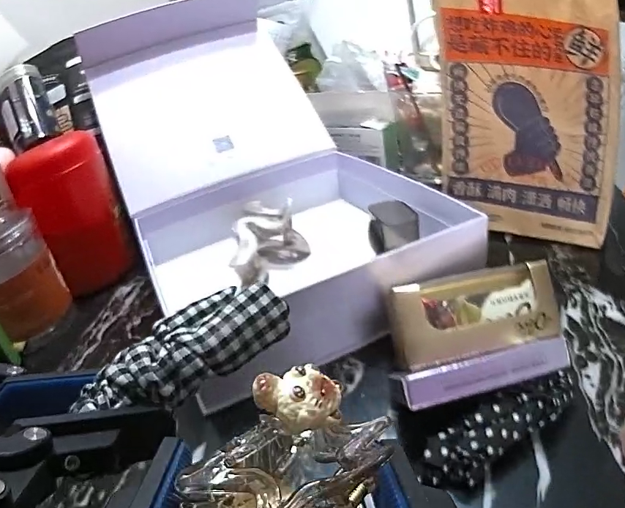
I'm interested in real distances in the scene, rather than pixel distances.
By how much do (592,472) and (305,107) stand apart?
1.433 ft

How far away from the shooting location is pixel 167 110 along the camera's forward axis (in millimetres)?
453

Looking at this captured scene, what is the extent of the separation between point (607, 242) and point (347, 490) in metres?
0.379

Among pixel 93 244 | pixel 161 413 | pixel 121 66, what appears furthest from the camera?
pixel 121 66

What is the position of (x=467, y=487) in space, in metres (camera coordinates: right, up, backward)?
(0.076, -0.108, -0.185)

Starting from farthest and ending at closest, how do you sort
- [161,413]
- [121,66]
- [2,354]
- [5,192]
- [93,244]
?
[121,66]
[93,244]
[5,192]
[2,354]
[161,413]

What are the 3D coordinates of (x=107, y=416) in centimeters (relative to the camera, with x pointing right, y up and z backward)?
(-6.1, -4.7, -11.8)

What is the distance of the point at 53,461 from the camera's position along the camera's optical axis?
9.7 centimetres

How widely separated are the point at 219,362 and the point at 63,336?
286 mm

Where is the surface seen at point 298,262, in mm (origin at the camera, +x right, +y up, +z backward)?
(-12, -7, -390)

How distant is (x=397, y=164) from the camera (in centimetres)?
53.1

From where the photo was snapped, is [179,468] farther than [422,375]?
No

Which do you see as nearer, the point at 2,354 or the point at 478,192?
the point at 2,354

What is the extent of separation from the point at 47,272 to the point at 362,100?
1.261 ft

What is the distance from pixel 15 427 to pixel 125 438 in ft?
0.115

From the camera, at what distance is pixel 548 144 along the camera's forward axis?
331mm

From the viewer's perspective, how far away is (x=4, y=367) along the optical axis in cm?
13.6

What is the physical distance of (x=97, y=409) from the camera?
0.418 ft

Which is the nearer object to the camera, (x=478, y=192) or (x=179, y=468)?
(x=179, y=468)

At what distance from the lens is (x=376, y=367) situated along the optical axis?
0.270 m

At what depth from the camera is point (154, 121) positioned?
0.445m

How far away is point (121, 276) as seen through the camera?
16.93 inches

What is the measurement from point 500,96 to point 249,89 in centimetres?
27.0
